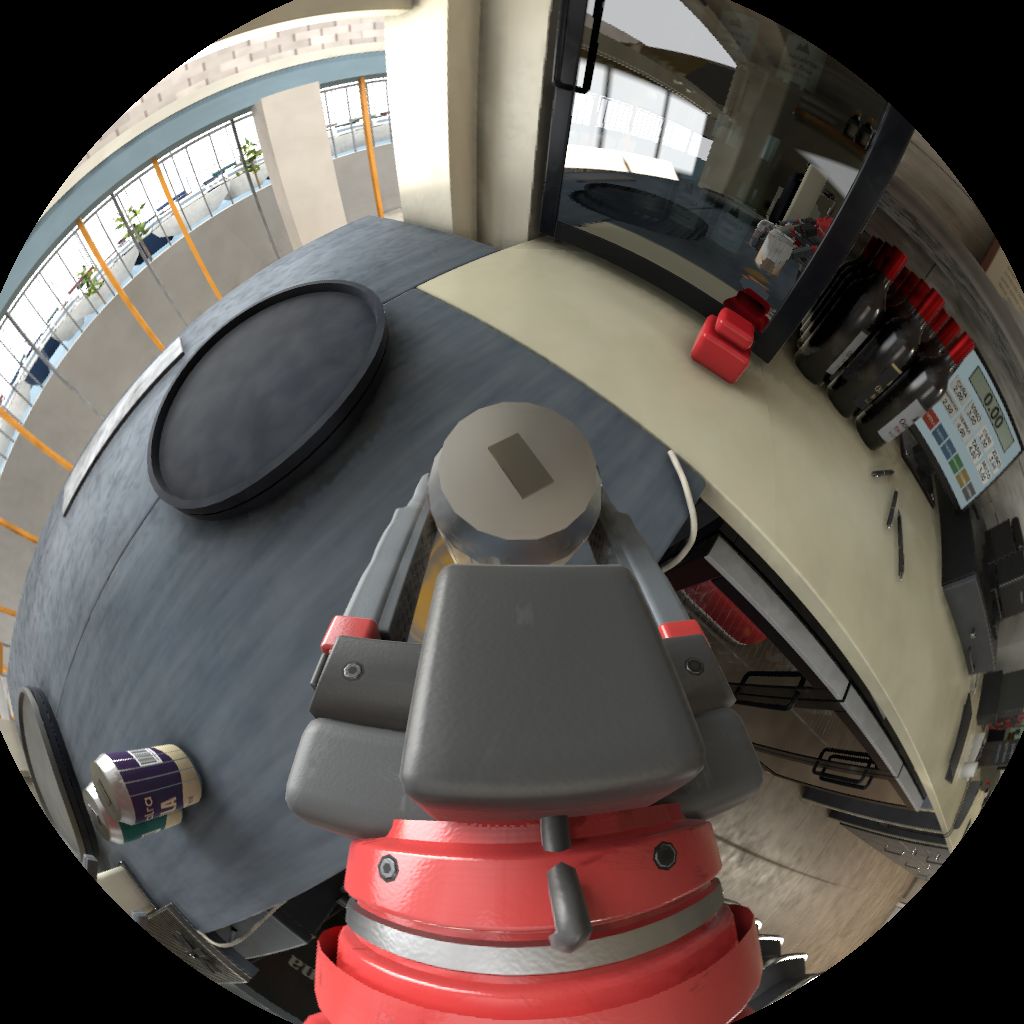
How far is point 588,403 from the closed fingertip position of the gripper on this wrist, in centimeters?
19.0

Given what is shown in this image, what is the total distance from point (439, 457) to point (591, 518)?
0.192 ft

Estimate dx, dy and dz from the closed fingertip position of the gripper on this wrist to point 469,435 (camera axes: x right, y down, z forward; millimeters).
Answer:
(-14, -15, -54)

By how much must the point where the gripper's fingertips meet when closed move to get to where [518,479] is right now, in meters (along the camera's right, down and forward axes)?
(0.002, 0.001, -0.061)

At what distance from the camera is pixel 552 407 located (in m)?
0.309

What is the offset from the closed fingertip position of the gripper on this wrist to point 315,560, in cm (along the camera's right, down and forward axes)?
(-16.2, 5.2, 7.5)

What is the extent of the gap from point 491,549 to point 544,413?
2.10 inches

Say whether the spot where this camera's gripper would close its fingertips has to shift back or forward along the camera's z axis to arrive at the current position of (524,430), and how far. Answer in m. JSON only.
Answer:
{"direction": "back", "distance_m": 0.052}

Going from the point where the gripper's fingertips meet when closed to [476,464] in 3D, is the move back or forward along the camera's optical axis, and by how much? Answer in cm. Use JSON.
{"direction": "back", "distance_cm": 5.8}

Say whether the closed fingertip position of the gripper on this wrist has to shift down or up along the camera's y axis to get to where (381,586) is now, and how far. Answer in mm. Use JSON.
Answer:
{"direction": "down", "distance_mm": 33}

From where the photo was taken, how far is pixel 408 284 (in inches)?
15.32

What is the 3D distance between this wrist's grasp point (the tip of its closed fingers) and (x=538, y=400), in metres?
0.175

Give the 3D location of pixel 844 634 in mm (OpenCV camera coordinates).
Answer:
(391, 144, 236)

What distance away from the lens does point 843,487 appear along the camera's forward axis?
0.306 m

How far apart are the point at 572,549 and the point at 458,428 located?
0.192 feet

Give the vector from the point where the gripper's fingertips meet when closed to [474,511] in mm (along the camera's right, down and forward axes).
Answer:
(-11, 11, -64)

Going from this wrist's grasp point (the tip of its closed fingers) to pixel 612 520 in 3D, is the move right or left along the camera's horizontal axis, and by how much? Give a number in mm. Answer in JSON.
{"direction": "right", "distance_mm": 39}

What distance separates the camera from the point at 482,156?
0.342 metres

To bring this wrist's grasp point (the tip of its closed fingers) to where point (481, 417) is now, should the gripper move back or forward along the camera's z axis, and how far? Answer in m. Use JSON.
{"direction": "back", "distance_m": 0.051}

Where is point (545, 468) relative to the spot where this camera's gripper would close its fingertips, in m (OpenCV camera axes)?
(0.012, -0.003, -0.057)
